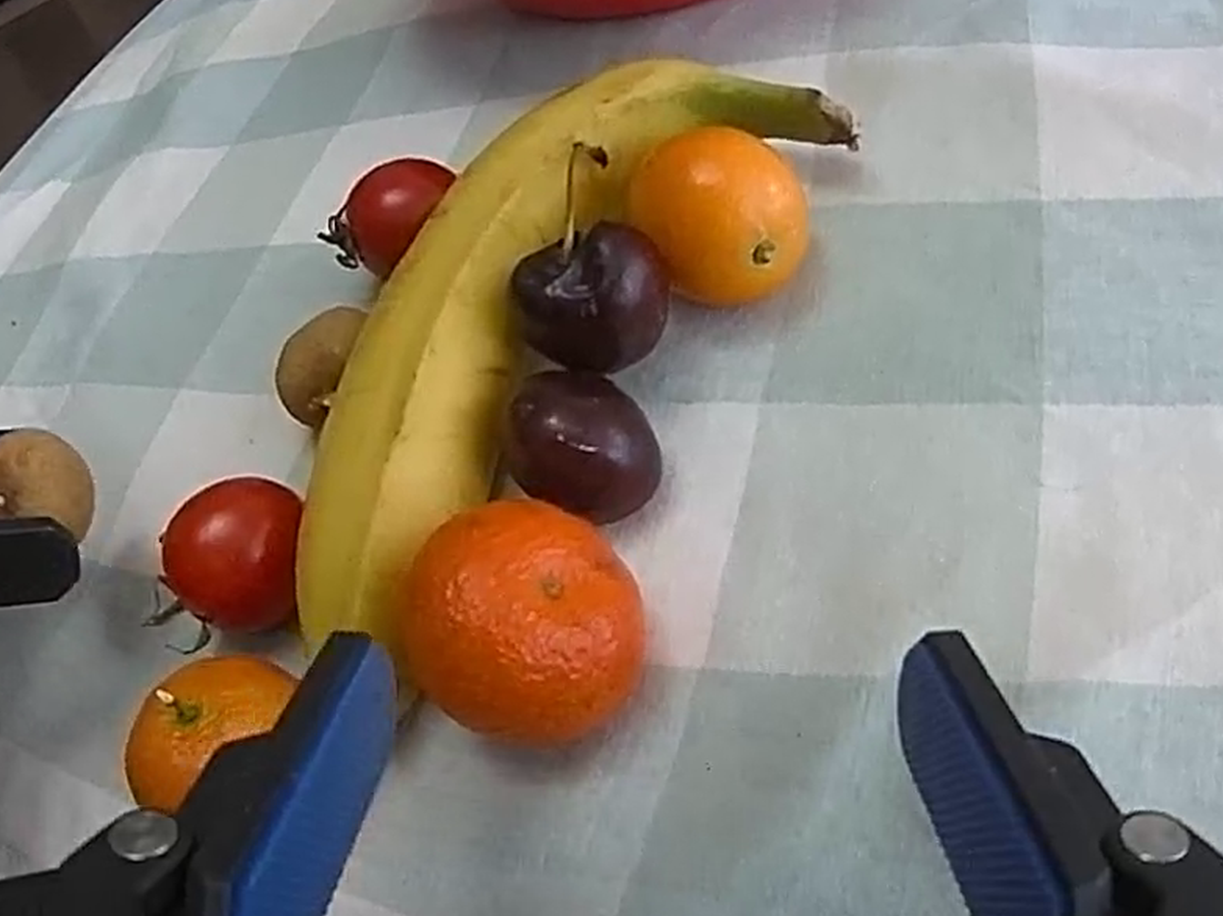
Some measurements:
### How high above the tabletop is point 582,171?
about 2.5 centimeters

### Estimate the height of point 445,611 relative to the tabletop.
about 3.0 centimeters

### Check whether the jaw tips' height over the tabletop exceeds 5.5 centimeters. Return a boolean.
false

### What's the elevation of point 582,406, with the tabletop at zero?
about 2.0 centimeters

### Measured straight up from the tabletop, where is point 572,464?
about 1.7 centimeters

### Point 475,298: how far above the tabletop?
about 2.6 centimeters

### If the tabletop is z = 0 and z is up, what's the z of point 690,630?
about 0.0 centimeters

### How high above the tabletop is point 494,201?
about 3.0 centimeters

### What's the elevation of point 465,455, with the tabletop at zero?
about 1.9 centimeters

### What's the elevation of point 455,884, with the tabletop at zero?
about 0.0 centimeters

